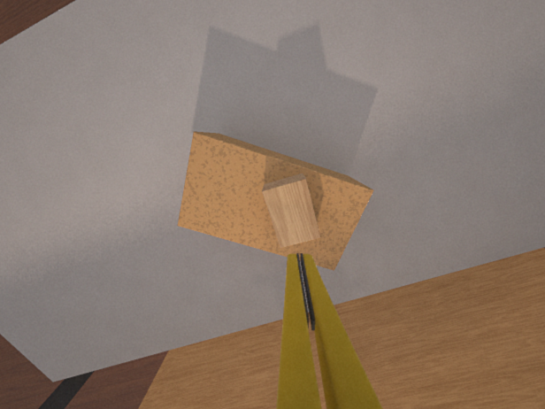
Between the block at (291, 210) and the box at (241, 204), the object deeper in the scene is the box.
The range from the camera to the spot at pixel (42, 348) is 42 centimetres.
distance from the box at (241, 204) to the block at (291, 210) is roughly 6 centimetres
